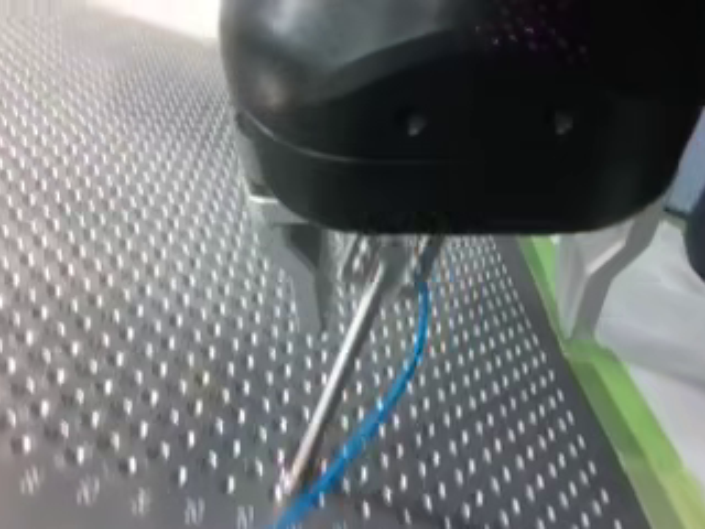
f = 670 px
The camera is separated from point (157, 135) by 55 centimetres.
The real-world distance between point (514, 366) and the metal post @ (346, 364) is approximately 21 centimetres.
Measured in 3D, the distance from point (157, 135) to point (183, 433) is 32 centimetres.
Taking depth into account, point (468, 433) and point (115, 435) are 18 centimetres apart.
Point (646, 494) and point (437, 378) are 13 centimetres apart.
As for point (646, 494) and point (183, 433), the farther away is point (646, 494).
The camera's distance to the metal post @ (346, 364) comes out to 26 centimetres.
In camera coordinates, point (437, 378) has a depth of 40 centimetres.
